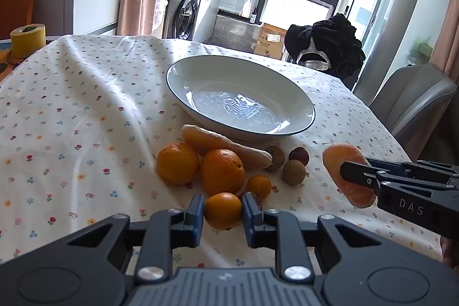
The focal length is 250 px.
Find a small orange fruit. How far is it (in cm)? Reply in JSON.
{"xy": [177, 161], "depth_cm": 21.2}
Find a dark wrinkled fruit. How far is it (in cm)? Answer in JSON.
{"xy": [278, 157], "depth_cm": 26.7}
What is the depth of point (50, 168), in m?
0.198
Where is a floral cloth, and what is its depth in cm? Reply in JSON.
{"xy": [56, 152], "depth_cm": 21.3}
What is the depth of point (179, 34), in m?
1.831
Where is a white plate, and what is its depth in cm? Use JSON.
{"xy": [241, 99], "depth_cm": 37.1}
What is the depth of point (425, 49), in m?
0.975
